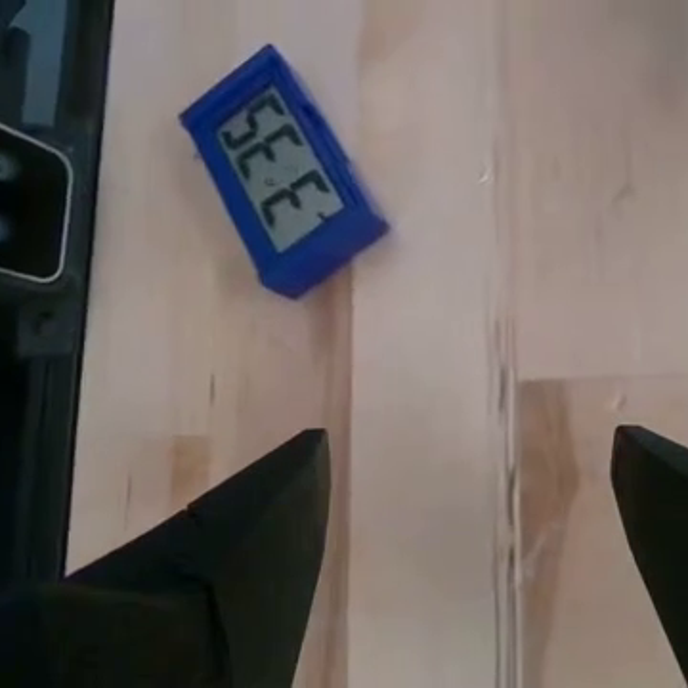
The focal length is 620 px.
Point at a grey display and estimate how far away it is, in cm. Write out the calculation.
Position in the image: (281, 169)
Edge pixels: (245, 187), (311, 149)
Apparent size = sqrt((311 - 245)^2 + (187 - 149)^2) = 76 px
Physical size: about 2.1 cm
Depth = focal length * physical size / apparent size = 620 * 2.1 / 76 = 17.1 cm
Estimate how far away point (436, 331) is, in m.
0.159
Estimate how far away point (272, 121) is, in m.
0.171
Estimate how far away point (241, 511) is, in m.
0.073
